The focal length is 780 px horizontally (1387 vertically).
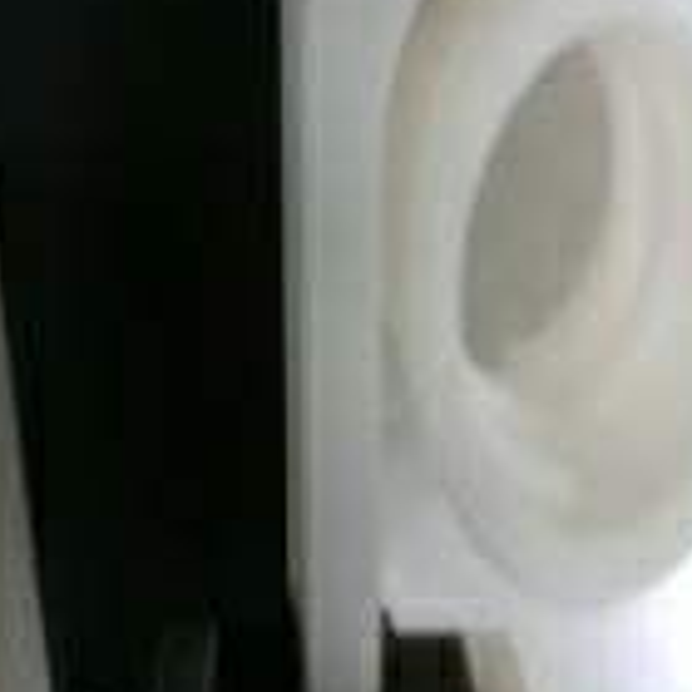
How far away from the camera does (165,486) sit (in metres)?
0.096

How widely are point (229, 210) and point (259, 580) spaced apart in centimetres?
2.8

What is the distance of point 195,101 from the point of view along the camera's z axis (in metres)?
0.088

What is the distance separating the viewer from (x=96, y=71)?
8.6cm

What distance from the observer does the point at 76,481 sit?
0.093 metres

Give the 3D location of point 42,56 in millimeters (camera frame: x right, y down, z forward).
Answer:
(-34, -18, 84)

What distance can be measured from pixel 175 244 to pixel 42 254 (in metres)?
0.015

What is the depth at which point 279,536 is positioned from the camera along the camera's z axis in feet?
0.331

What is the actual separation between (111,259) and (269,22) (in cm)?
2.4

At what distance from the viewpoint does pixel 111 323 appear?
0.298 ft

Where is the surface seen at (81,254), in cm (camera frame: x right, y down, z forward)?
(-3.1, -0.6, 8.9)

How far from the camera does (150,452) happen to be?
95mm

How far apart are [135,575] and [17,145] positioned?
0.033 meters

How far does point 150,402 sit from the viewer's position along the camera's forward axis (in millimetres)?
94

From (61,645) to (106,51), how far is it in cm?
4.2

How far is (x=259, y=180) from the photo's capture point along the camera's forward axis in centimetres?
9.2

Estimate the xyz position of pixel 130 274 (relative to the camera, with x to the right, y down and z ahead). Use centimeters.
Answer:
(-2.5, -0.5, 9.0)
